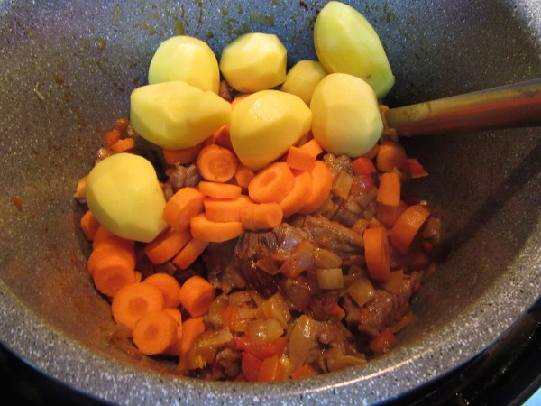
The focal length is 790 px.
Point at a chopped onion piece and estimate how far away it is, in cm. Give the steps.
Position in the image: (300, 340)
Opposite edges: (293, 370), (307, 316)
Size in pixels = sqrt((307 - 293)**2 + (370 - 316)**2) = 56 px
True size ~ 3.1 cm
Distance from the camera = focal length * true size / size in pixels = 790 * 3.1 / 56 = 43.7 cm
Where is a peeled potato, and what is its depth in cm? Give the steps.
Position in the image: (177, 114)
Opposite edges: (130, 112), (230, 115)
Size in pixels = sqrt((230 - 130)**2 + (115 - 112)**2) = 100 px
True size ~ 5.9 cm
Distance from the camera = focal length * true size / size in pixels = 790 * 5.9 / 100 = 46.6 cm
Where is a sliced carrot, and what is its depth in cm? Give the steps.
Position in the image: (377, 253)
Opposite edges: (374, 227), (380, 280)
Size in pixels = sqrt((380 - 374)**2 + (280 - 227)**2) = 53 px
True size ~ 3.1 cm
Distance from the camera = focal length * true size / size in pixels = 790 * 3.1 / 53 = 46.2 cm
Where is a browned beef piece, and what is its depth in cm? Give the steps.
Position in the image: (380, 308)
Opposite edges: (346, 321), (412, 294)
Size in pixels = sqrt((412 - 346)**2 + (321 - 294)**2) = 71 px
True size ~ 4.1 cm
Distance from the camera = focal length * true size / size in pixels = 790 * 4.1 / 71 = 45.6 cm
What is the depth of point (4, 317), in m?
0.37
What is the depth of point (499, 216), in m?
0.44
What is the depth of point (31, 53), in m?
0.47
